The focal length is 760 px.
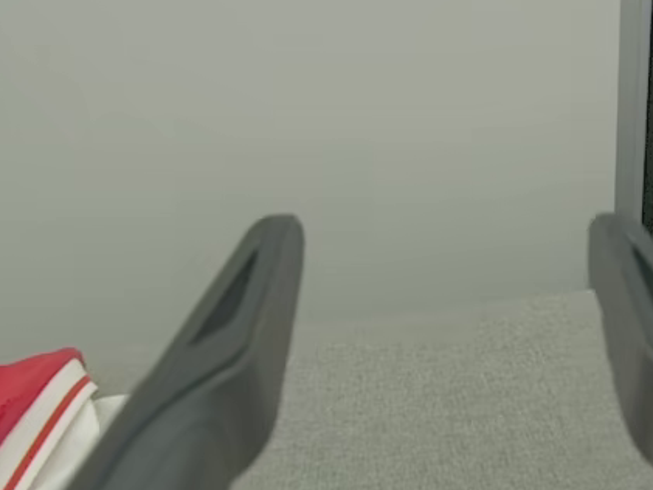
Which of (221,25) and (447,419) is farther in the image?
(221,25)

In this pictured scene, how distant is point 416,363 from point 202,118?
1.180 ft

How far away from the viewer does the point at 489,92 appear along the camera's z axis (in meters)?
0.646

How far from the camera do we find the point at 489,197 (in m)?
0.689

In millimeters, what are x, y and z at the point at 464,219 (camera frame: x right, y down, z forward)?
(128, -23, 700)

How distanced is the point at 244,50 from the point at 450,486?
44.0cm

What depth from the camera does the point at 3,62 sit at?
0.646 metres

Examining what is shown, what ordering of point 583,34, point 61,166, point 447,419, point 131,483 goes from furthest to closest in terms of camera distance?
point 61,166, point 583,34, point 447,419, point 131,483

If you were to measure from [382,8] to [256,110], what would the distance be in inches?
5.45

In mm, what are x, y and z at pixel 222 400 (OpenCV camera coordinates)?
(-10, 16, 81)

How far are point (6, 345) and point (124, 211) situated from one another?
17.6cm

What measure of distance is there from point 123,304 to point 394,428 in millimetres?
458

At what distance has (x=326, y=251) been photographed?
0.710 m

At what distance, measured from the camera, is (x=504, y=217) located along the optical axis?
69.8cm

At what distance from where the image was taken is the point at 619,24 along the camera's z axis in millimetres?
617

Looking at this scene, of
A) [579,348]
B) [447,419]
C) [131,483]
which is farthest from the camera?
[579,348]

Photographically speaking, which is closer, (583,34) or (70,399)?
(70,399)

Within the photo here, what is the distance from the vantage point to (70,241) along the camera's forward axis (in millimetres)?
716

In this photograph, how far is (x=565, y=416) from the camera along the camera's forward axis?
32.4 centimetres

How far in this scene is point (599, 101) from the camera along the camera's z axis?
64.7 cm

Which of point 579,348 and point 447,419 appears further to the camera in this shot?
point 579,348

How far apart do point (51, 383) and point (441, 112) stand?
41.8 cm

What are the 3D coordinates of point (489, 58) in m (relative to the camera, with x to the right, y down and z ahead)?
(0.138, -0.162, 0.632)
